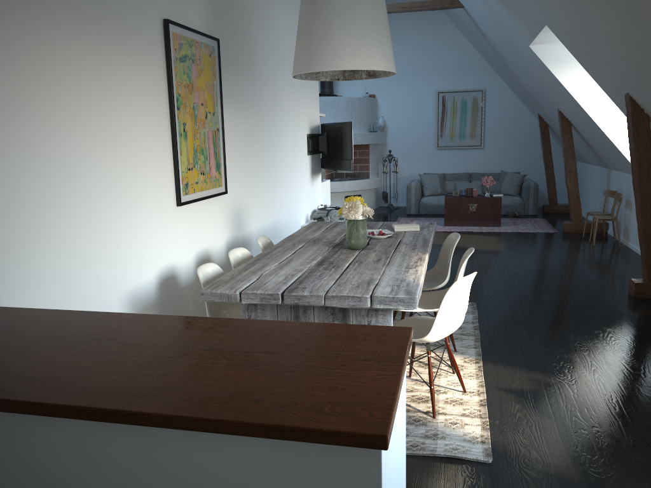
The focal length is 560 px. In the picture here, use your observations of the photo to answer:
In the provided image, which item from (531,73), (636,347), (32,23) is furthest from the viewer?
(531,73)

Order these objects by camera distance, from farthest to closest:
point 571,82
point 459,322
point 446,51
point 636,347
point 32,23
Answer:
point 446,51, point 571,82, point 636,347, point 459,322, point 32,23

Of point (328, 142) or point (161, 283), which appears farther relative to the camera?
point (328, 142)

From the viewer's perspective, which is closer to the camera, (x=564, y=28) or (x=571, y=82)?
(x=564, y=28)

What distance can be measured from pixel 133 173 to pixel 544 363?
2925 mm

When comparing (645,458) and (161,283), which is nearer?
(645,458)

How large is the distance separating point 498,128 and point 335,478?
1119 centimetres

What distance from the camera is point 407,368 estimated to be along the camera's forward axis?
379 cm

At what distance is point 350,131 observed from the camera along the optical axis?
6953mm

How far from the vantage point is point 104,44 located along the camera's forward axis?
2.96m

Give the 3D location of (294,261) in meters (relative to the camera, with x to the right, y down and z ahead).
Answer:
(-0.20, 0.11, 3.58)

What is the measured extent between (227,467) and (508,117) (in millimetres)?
11266

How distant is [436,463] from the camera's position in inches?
107

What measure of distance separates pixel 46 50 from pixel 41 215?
0.75m

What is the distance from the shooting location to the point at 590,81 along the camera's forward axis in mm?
6912

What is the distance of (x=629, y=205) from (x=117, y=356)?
24.7 feet

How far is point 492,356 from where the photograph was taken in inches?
157

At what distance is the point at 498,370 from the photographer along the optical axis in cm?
375

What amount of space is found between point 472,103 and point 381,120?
1.88 metres

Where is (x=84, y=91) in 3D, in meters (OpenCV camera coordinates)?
(-1.20, -0.76, 2.81)

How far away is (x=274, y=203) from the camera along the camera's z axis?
228 inches

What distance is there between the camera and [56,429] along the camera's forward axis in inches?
58.9

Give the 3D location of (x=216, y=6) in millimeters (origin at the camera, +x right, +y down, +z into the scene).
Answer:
(-834, -1817, 4313)
